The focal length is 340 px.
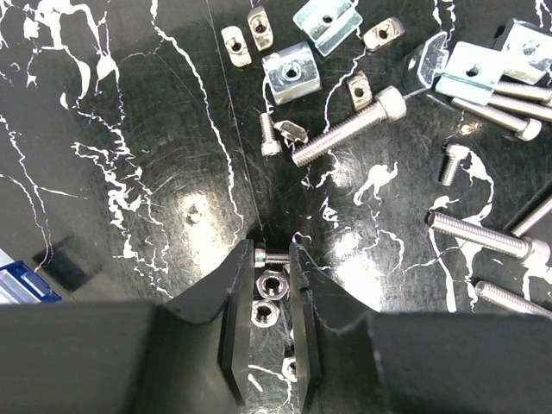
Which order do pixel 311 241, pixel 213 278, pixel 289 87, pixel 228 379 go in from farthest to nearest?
pixel 311 241, pixel 289 87, pixel 213 278, pixel 228 379

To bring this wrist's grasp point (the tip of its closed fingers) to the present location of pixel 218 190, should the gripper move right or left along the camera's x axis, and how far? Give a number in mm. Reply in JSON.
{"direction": "left", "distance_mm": 24}

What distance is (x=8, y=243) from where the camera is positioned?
0.523 feet

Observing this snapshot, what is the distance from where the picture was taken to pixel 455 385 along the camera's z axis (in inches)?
1.16

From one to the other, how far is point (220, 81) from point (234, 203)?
0.052 metres

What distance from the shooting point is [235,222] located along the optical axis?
152 mm

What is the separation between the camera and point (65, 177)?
151mm

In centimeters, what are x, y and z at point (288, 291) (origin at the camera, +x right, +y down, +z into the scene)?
(0.5, 3.8, 15.8)

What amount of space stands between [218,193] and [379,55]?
0.288ft

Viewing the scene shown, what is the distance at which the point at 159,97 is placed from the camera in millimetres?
142

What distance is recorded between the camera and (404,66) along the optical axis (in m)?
0.135

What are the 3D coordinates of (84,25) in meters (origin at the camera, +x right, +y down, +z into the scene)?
(-0.080, -0.077, 0.138)

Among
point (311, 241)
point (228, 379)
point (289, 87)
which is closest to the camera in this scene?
point (228, 379)

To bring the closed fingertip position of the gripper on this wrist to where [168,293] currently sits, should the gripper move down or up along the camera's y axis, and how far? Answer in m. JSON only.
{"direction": "down", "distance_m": 0.020}

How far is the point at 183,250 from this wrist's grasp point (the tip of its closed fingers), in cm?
4.2

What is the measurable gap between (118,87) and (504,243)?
0.176m

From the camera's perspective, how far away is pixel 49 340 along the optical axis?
1.24 inches

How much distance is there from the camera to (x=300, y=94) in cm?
13.5

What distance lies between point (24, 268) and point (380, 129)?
16.9 cm

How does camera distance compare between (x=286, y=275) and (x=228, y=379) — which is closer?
(x=228, y=379)

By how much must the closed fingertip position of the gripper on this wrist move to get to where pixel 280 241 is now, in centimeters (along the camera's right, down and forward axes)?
(0.3, -0.5, 0.3)

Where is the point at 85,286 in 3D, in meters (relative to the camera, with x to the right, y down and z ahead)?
(-0.093, 0.037, 0.162)

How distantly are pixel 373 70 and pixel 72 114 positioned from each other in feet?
0.427

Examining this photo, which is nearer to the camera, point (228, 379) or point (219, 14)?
point (228, 379)

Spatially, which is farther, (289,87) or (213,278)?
(289,87)

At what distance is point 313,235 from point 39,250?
131mm

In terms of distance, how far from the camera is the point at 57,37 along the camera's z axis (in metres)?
0.139
